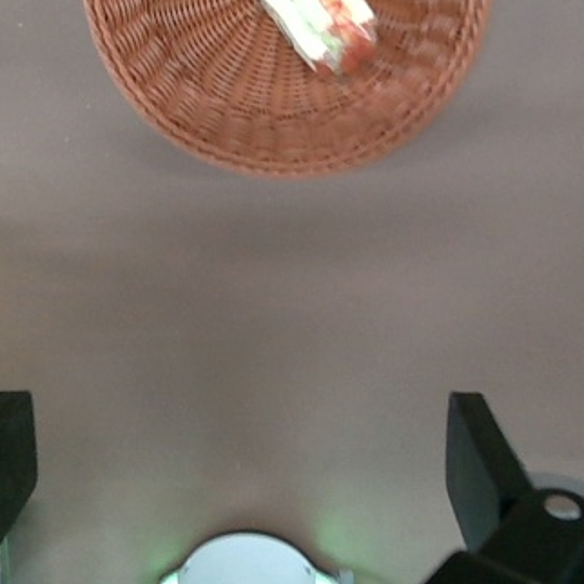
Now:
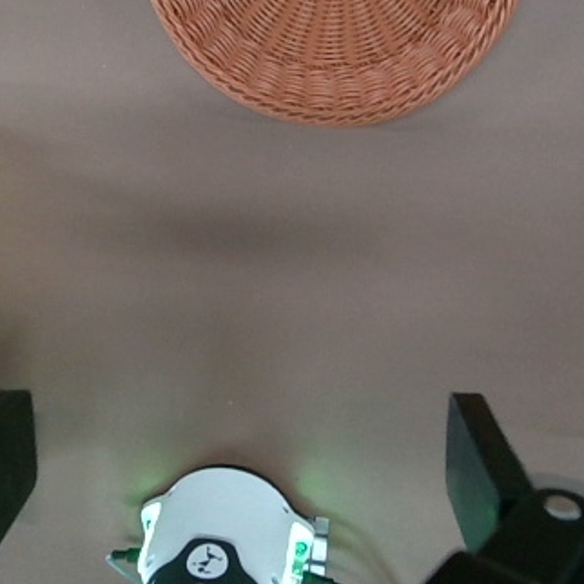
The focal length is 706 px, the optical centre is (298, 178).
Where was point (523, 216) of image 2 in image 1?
[514, 242]
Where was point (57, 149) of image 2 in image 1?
[27, 229]
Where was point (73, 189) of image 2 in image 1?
[49, 268]
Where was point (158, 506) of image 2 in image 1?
[175, 583]
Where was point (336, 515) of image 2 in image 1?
[359, 568]
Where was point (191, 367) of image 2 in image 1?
[192, 435]
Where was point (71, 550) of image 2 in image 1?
out of view
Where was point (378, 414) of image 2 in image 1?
[390, 459]
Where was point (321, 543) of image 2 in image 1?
out of view
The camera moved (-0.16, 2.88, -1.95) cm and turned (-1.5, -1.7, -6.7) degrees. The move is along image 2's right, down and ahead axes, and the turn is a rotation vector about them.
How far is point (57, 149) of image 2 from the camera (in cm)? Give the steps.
In image 1: (27, 229)
Lens distortion: small
With the camera's turn undone = (27, 229) rotated by (1.5, 1.7, 6.7) degrees = (48, 180)
Disparity in y = 180 - 149 = 31 px
Pixels from centre = 180 - 178 = 2 px
Depth = (focal length · move down - pixels from centre · move ahead) / disparity = (706 · 2.88 - 2 · (-1.95)) / 31 = (2033.28 - (-3.9)) / 31 = 2037.18 / 31 = 65.7 cm
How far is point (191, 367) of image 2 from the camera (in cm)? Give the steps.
In image 1: (192, 435)
Lens distortion: small
With the camera's turn undone = (192, 435) rotated by (1.5, 1.7, 6.7) degrees = (186, 401)
Disparity in y = 401 - 367 = 34 px
Pixels from centre = 401 - 178 = 223 px
Depth = (focal length · move down - pixels from centre · move ahead) / disparity = (706 · 2.88 - 223 · (-1.95)) / 34 = (2033.28 - (-434.85)) / 34 = 2468.13 / 34 = 72.6 cm
